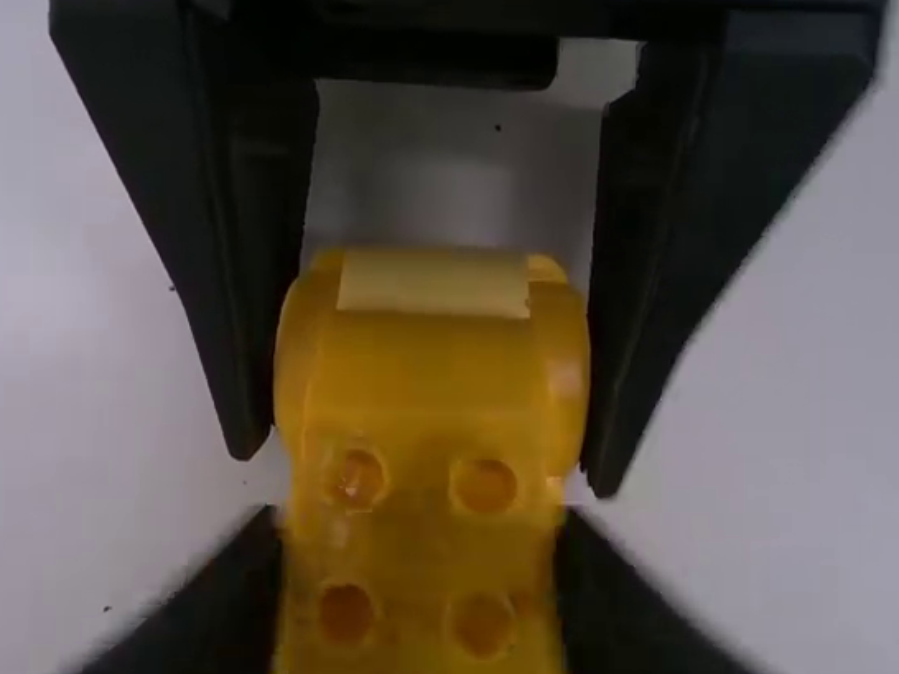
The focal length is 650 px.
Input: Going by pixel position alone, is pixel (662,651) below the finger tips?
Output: Yes
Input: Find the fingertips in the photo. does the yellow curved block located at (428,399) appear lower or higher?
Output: Higher
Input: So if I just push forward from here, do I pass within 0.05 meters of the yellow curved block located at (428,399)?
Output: Yes
